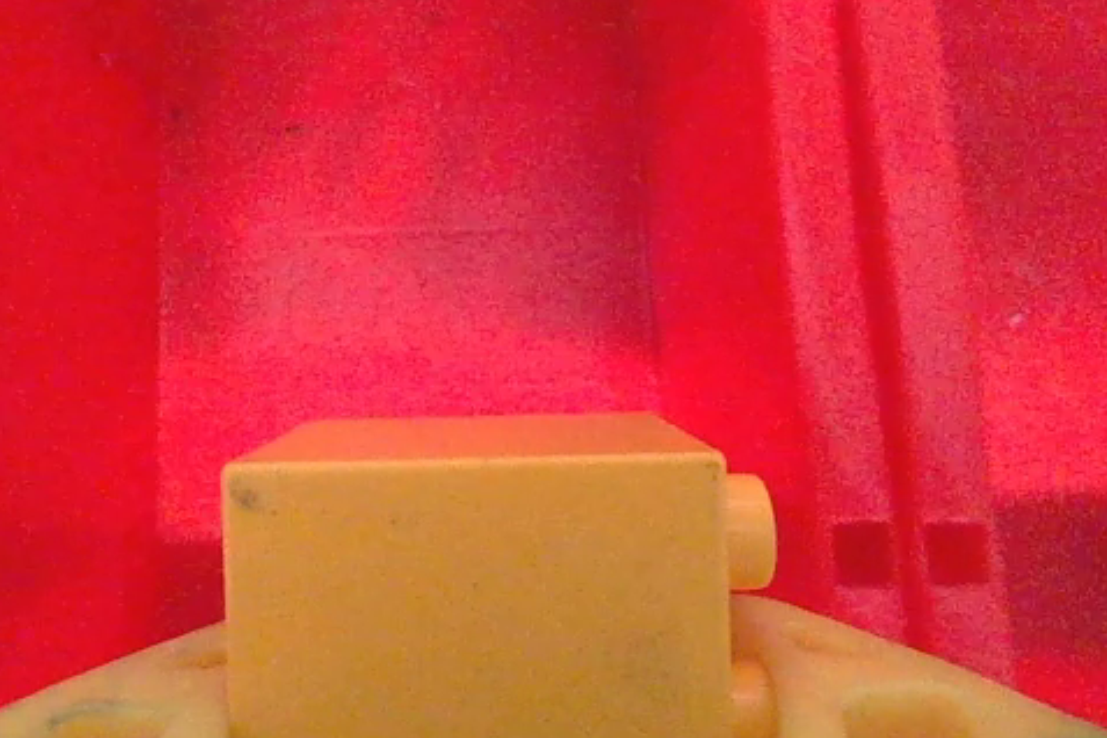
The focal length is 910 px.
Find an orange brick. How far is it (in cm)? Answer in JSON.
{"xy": [469, 650], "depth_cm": 6.4}
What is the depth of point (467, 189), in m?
0.182
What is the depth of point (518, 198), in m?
0.182
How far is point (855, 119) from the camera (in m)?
0.107
